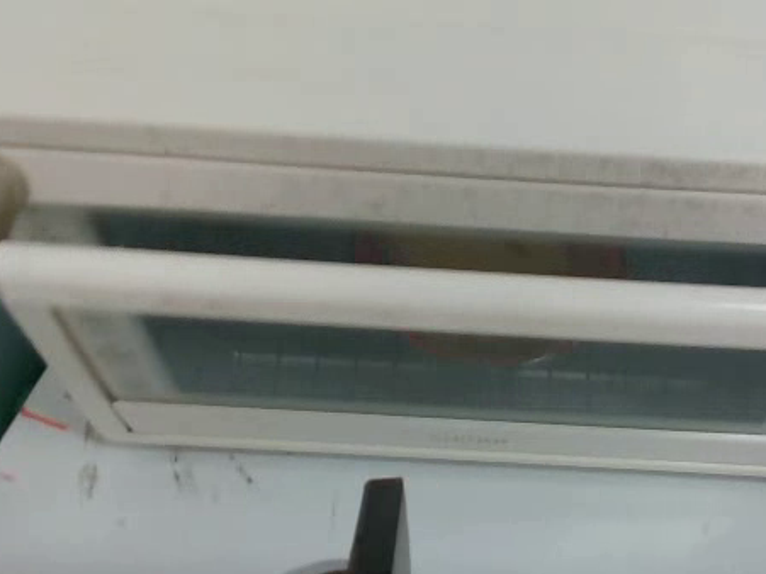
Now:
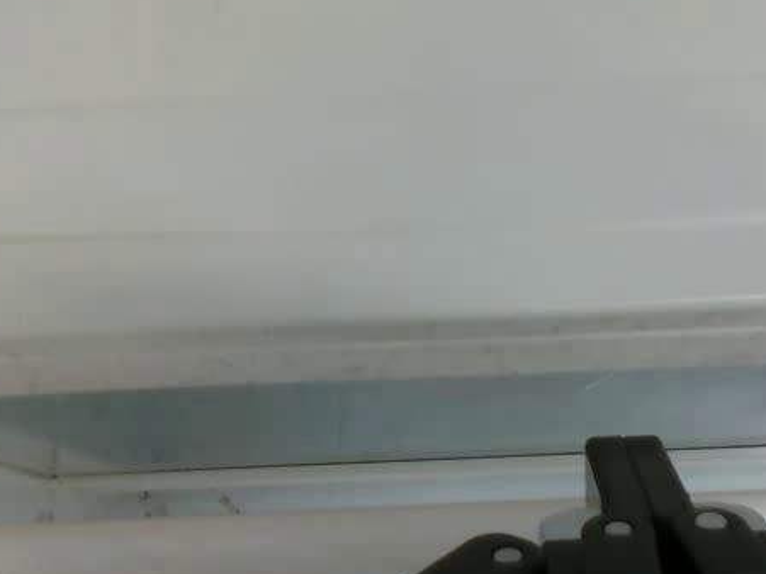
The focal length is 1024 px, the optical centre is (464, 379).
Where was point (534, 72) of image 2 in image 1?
[530, 26]
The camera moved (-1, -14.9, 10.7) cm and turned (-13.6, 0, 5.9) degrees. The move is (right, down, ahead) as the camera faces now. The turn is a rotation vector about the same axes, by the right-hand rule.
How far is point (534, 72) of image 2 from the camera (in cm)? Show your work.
Match in image 1: (530, 26)
Lens distortion: small
Corrected for the turn = (530, 26) rotated by (13.6, 0, -5.9) degrees = (483, -282)
Parallax in y = -282 - 72 = -354 px
Pixels from centre = -282 - 379 = -661 px
Depth = (focal length · move down - pixels from centre · move ahead) / parallax = (1024 · (-14.9) - (-661) · 10.7) / (-354) = (-15257.6 - (-7072.7)) / (-354) = -8184.9 / (-354) = 23.1 cm
